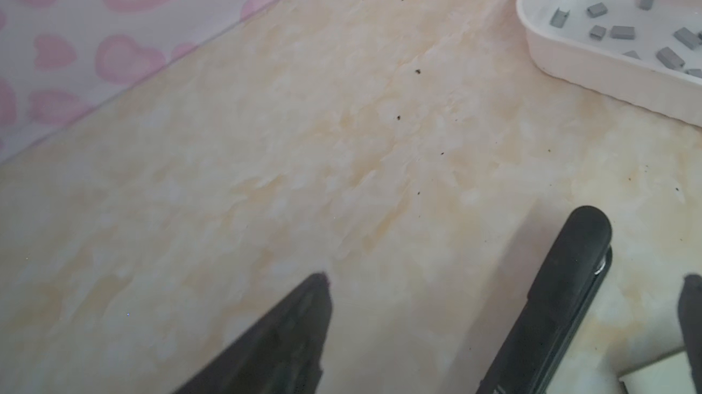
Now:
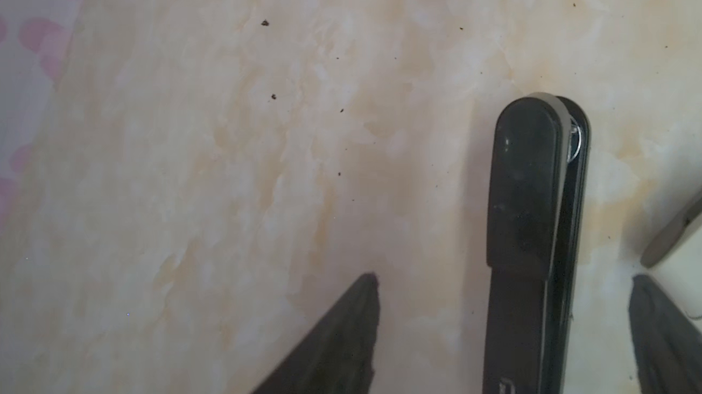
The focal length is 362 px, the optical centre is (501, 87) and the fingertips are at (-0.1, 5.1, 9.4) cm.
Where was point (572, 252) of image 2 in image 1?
[568, 340]
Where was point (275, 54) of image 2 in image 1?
[414, 93]
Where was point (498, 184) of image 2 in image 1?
[559, 246]
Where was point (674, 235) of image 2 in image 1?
[646, 363]
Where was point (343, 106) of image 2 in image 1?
[445, 151]
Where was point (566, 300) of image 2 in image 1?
[555, 365]
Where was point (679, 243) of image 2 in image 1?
[652, 364]
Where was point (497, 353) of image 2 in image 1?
[503, 365]
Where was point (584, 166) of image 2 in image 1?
[598, 285]
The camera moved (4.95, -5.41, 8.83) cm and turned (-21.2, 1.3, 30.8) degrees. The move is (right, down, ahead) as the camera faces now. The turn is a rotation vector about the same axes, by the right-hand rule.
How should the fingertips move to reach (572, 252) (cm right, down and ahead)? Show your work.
In image 1: (568, 340)
Lens distortion: small
With the camera's turn undone = (568, 340) rotated by (21.2, -1.3, -30.8) degrees = (622, 125)
Disparity in y = 125 - 252 = -127 px
Pixels from centre = 125 - 87 = 38 px
Depth = (focal length × move down - pixels from centre × move ahead) / disparity = (362 × (-5.41) - 38 × 8.83) / (-127) = (-1958.42 - 335.54) / (-127) = -2293.96 / (-127) = 18.1 cm
Right of the camera ≈ 3.6 cm
Down from the camera ≈ 7.7 cm
Offset = (right, down, depth) - fingertips = (3.6, 7.7, 18.1) - (-0.1, 5.1, 9.4) = (3.7, 2.6, 8.7) cm
Would closing now pinch that exact spot? no
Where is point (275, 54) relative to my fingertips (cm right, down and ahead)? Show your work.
In image 1: (414, 93)
Lens distortion: small
With the camera's turn undone = (414, 93) rotated by (21.2, -1.3, -30.8) degrees = (382, 10)
Disparity in x = 382 - 275 = 107 px
Pixels from centre = 382 - 501 = -119 px
Depth = (focal length × move right - pixels from centre × move ahead) / disparity = (362 × 4.95 - (-119) × 8.83) / 107 = (1791.9 - (-1050.77)) / 107 = 2842.67 / 107 = 26.6 cm
Right of the camera = (x - centre x) × depth / focal length = (275 - 501) × 26.6 / 362 = -16.6 cm
Down from the camera = (y - centre y) × depth / focal length = (54 - 87) × 26.6 / 362 = -2.4 cm
Offset = (right, down, depth) - fingertips = (-16.6, -2.4, 26.6) - (-0.1, 5.1, 9.4) = (-16.5, -7.5, 17.2) cm
Would closing now pinch that exact spot? no
